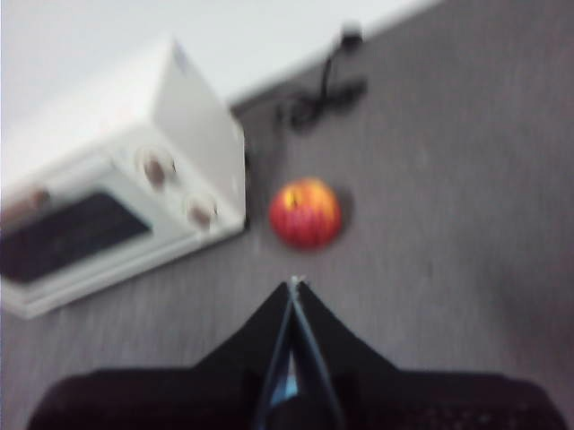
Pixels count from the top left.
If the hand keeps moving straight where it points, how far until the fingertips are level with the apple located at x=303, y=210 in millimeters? around 265 millimeters
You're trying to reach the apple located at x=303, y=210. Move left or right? right
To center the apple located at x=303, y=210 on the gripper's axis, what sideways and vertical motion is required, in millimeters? 10 millimeters to the right, then 71 millimeters down
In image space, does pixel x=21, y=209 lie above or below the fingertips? above
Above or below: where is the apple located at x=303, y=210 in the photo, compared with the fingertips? above
